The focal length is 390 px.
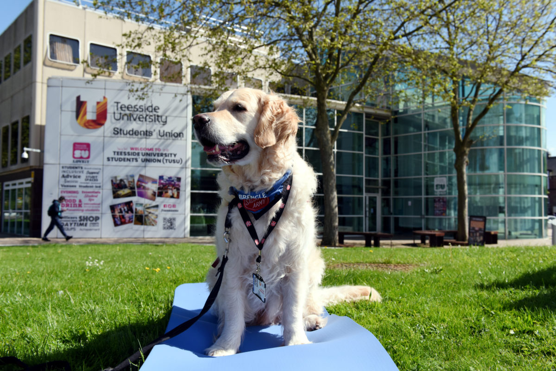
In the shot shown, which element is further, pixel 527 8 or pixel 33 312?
pixel 527 8

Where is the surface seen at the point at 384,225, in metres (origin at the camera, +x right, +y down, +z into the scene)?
(7.12, 2.70, 25.81)

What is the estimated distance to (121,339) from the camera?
278cm

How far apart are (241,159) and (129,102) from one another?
18.4m

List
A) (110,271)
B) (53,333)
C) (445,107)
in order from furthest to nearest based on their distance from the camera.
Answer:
(445,107) → (110,271) → (53,333)

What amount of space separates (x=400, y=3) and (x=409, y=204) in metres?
15.4

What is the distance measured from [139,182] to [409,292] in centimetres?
1711

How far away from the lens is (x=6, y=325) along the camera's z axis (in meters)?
3.18

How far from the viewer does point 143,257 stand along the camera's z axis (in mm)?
8812

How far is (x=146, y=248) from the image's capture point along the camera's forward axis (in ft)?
40.2

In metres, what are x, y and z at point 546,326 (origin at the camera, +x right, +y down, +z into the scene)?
(2.05, 1.08, 2.95)

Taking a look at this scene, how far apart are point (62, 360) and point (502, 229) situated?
23.4 m

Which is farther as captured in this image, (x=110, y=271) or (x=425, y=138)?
(x=425, y=138)

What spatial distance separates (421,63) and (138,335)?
11814mm

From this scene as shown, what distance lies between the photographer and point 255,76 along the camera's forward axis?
21297mm

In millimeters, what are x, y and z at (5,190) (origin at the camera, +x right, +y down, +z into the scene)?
(-16748, 285, 23719)

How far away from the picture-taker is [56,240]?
1720cm

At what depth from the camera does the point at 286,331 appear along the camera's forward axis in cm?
249

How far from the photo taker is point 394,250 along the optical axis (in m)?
10.4

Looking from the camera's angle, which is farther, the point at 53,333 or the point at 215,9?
the point at 215,9

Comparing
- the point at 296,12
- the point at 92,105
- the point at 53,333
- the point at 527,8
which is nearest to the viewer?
the point at 53,333

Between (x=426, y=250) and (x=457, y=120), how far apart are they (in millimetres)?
8850

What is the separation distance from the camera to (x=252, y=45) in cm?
1162
